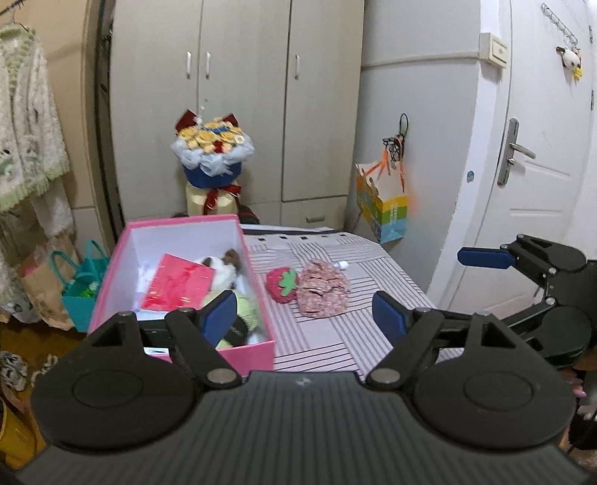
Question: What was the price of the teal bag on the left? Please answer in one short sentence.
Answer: The price of the teal bag cannot be determined from the photo.

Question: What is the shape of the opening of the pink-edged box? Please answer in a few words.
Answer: Roughly rectangular.

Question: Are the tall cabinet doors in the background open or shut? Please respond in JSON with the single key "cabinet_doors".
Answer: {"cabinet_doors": "shut"}

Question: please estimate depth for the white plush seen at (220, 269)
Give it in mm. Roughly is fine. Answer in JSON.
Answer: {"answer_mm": 418}

